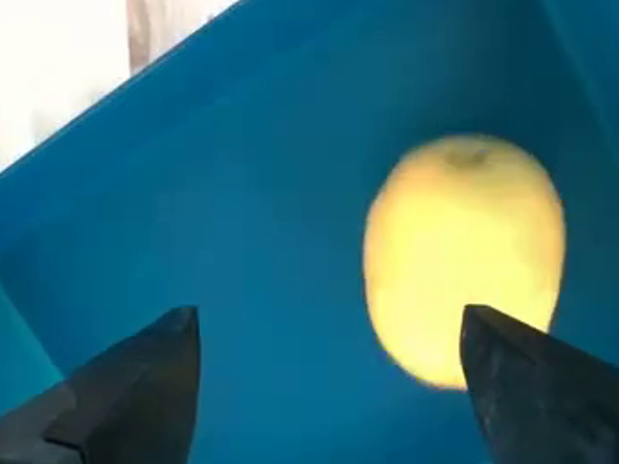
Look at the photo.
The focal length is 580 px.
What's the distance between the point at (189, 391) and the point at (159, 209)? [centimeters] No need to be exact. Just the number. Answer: 14
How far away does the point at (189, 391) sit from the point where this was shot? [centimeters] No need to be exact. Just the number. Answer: 9
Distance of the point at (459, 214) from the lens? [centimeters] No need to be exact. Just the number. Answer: 16
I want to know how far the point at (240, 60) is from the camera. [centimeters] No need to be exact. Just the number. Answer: 17
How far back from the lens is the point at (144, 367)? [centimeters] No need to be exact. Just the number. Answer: 8
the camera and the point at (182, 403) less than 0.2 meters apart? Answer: yep
